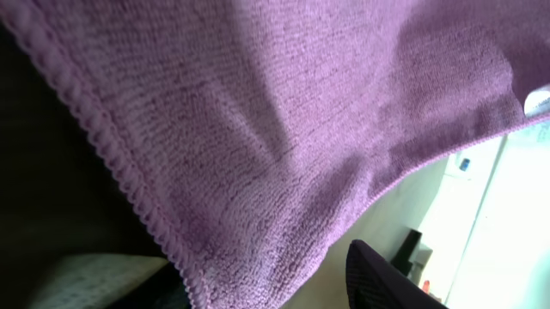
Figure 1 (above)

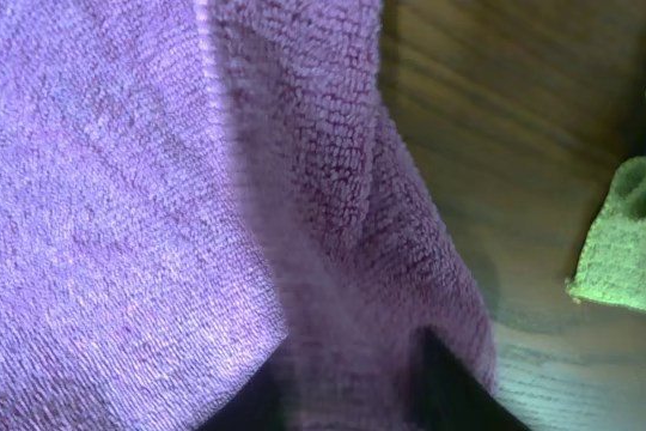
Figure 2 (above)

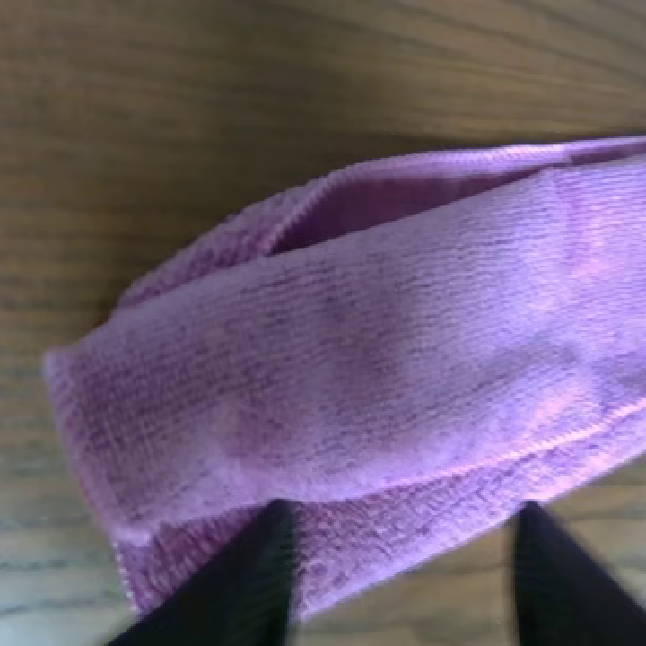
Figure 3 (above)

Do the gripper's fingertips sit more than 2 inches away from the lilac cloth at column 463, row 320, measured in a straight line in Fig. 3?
Yes.
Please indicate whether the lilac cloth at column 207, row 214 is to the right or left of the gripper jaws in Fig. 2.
left
